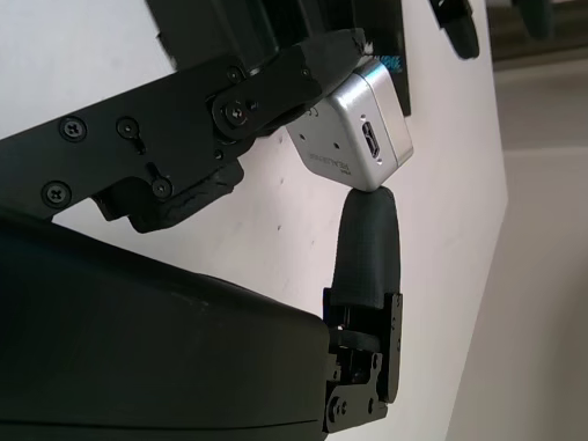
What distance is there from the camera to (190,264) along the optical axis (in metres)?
0.212

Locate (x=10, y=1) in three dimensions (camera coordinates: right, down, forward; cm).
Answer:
(-9.5, -7.3, 14.8)

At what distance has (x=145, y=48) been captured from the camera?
187mm

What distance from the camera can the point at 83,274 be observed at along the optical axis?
0.055 m

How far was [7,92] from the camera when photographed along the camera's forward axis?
147 mm

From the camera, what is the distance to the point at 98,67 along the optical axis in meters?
0.171

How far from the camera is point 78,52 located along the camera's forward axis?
0.165 metres

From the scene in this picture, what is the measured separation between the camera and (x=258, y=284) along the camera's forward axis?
251 millimetres

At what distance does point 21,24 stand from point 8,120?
0.034 m

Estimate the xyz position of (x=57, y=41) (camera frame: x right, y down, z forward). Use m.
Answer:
(-0.085, -0.064, 0.159)

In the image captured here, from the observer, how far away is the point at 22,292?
5.1cm

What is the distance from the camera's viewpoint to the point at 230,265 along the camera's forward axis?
0.768 ft

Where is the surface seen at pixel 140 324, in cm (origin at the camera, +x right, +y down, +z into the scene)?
(-2.1, 1.4, 6.1)
